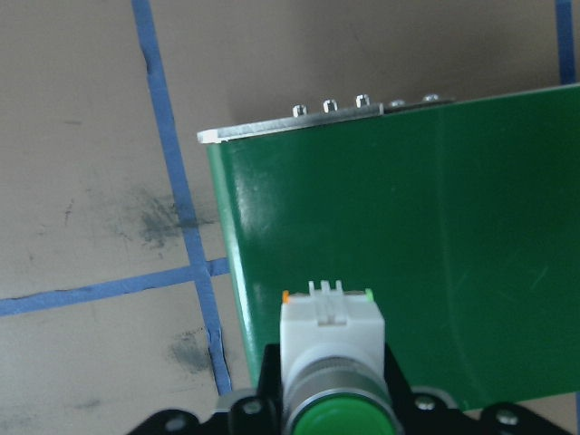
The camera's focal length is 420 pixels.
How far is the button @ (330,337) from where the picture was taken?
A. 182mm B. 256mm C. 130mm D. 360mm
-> C
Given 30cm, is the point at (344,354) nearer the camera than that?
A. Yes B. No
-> A
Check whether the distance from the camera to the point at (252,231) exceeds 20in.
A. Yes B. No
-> B
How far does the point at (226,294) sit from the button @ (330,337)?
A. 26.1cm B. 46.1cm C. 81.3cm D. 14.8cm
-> D
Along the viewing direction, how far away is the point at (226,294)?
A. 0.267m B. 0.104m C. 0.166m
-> A
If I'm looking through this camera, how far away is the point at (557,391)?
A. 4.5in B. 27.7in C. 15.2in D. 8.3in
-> D
